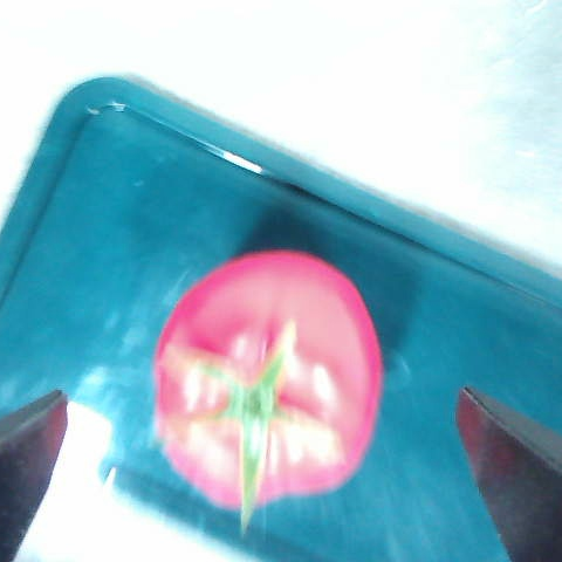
Which half of the photo could be discarded by mistake without losing the part of the tray located at (142, 193), left or right?
A) right
B) left
A
To slide the tray located at (142, 193) toward the centre of the photo, which side of it should you push on, left or right?
A) right
B) left
B
